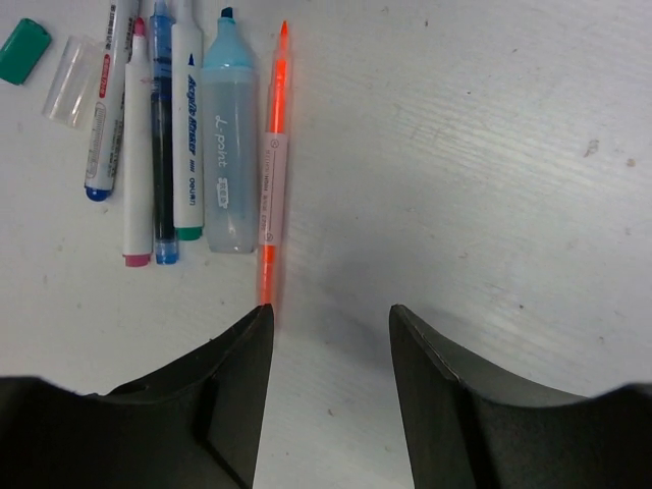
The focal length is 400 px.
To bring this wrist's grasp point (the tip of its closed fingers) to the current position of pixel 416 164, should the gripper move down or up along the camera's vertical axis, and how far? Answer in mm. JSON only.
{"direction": "up", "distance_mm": 54}

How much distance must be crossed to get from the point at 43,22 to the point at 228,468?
0.219 m

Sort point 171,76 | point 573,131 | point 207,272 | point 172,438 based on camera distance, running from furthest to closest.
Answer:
1. point 207,272
2. point 171,76
3. point 573,131
4. point 172,438

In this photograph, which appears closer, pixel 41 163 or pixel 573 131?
pixel 573 131

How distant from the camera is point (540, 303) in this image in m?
0.165

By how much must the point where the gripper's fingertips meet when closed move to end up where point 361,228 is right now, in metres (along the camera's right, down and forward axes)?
(0.013, -0.028, 0.026)

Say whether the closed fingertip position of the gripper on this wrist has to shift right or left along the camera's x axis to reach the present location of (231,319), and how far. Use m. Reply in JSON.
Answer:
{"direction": "left", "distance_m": 0.049}

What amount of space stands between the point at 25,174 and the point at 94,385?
11.9cm

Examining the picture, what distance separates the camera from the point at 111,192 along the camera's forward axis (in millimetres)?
197

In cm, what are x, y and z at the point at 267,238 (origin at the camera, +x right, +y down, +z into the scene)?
(-3.0, -0.5, 18.0)

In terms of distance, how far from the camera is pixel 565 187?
0.511ft

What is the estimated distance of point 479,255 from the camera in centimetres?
16.7

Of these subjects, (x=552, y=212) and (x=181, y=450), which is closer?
(x=181, y=450)

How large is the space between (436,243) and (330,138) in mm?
64

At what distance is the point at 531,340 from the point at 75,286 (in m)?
0.227

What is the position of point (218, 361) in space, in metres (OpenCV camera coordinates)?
(-0.026, 0.025, 0.090)

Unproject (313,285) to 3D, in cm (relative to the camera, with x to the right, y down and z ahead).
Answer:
(-1.0, 1.6, 18.5)

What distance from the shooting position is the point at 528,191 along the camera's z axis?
15.9 centimetres

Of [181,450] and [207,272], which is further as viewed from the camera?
[207,272]

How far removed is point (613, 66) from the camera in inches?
5.73

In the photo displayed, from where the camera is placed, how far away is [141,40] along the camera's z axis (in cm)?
17.5

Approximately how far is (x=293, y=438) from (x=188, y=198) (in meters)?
0.129

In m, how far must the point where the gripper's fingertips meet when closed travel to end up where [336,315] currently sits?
0.037

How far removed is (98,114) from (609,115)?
0.213 meters

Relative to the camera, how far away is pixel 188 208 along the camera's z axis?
0.181 m

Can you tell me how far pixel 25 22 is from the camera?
18.2 centimetres

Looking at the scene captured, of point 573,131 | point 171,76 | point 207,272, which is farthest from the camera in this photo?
point 207,272
